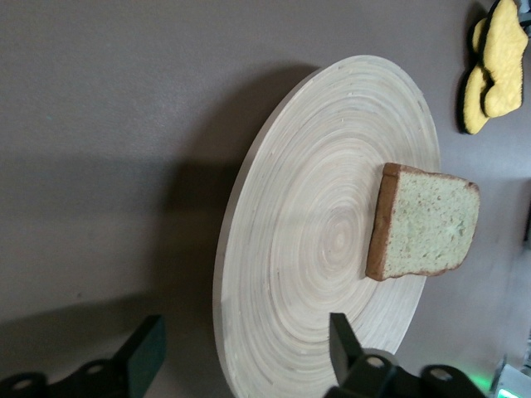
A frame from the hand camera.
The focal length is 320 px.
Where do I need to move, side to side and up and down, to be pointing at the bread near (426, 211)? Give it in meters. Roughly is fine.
About 0.17 metres right and 0.04 metres up.
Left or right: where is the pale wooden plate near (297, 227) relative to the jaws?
From what I can see, right.
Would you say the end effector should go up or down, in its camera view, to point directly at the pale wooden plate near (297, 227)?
Direction: up.
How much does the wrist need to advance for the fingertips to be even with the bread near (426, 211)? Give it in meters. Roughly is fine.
0.17 metres.
